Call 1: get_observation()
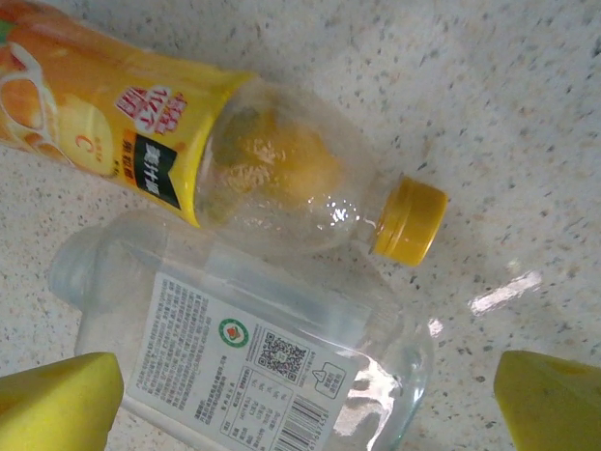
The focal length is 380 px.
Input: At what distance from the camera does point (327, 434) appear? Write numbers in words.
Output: Five inches.
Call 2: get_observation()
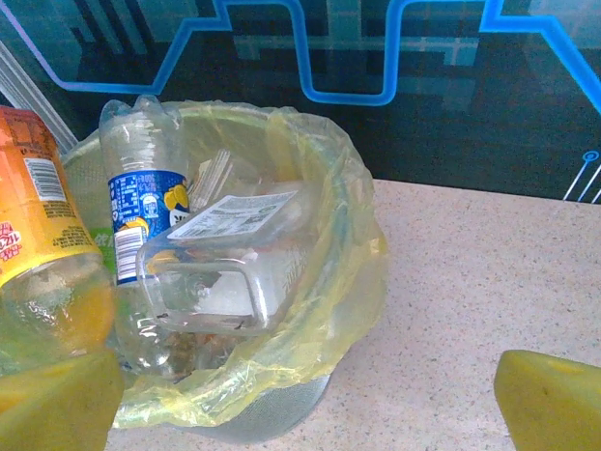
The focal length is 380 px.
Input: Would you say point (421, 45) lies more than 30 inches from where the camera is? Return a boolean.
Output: False
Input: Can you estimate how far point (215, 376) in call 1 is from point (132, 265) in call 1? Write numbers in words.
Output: Two inches.
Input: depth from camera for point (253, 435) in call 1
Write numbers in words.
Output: Six inches.
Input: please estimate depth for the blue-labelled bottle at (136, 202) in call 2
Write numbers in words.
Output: Ten inches.
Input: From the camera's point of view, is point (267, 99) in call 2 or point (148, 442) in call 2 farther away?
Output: Point (267, 99) in call 2.
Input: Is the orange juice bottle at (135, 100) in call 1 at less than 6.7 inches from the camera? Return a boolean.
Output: True
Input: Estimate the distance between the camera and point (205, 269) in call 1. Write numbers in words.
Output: Six inches.
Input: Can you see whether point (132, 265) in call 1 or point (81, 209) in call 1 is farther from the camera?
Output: Point (81, 209) in call 1.
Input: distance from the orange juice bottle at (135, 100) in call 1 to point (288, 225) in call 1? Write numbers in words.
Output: Three inches.
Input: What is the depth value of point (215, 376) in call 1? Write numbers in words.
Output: Six inches.
